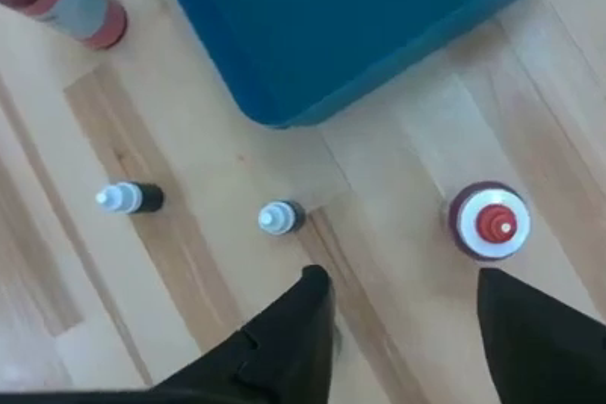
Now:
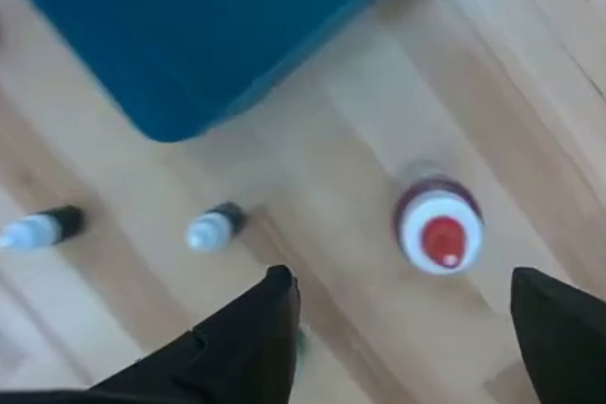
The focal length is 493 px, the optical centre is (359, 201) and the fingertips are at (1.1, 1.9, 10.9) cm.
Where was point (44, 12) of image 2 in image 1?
[179, 7]
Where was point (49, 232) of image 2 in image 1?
[133, 199]
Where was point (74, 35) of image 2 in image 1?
[205, 28]
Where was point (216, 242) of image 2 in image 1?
[283, 224]
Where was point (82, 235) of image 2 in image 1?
[157, 211]
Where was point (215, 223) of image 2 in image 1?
[284, 209]
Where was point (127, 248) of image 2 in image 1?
[193, 229]
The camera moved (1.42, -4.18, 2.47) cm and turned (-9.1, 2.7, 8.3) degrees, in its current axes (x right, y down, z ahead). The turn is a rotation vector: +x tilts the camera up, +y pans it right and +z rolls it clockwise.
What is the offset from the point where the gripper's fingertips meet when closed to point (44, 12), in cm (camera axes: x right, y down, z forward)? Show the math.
Match in image 1: (179, 7)
Lens distortion: small
Without the rotation = (179, 7) rotated by (9.1, -2.7, -8.3) degrees = (102, -62)
Disparity in y = -62 - 12 = -74 px
Pixels from centre = -62 - 201 = -263 px
Depth = (focal length * move down - pixels from centre * move ahead) / disparity = (493 * (-4.18) - (-263) * 2.47) / (-74) = (-2060.74 - (-649.61)) / (-74) = -1411.13 / (-74) = 19.1 cm
Right of the camera ~ -12.4 cm
Down from the camera ~ -7.4 cm
From the fingertips = (right, down, depth) - fingertips = (-12.4, -7.4, 19.1) - (1.1, 1.9, 10.9) = (-13.5, -9.3, 8.2) cm
If I closed now, would that point be between the fingertips? no
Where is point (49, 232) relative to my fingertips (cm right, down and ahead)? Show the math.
Match in image 1: (133, 199)
Lens distortion: small
Without the rotation = (133, 199) rotated by (9.1, -2.7, -8.3) degrees = (99, 155)
Disparity in y = 155 - 232 = -77 px
Pixels from centre = 155 - 201 = -46 px
Depth = (focal length * move down - pixels from centre * move ahead) / disparity = (493 * (-4.18) - (-46) * 2.47) / (-77) = (-2060.74 - (-113.62)) / (-77) = -1947.12 / (-77) = 25.3 cm
Right of the camera ~ -16.1 cm
Down from the camera ~ 1.6 cm
From the fingertips = (right, down, depth) - fingertips = (-16.1, 1.6, 25.3) - (1.1, 1.9, 10.9) = (-17.2, -0.3, 14.4) cm
If I closed now, would that point be between the fingertips? no
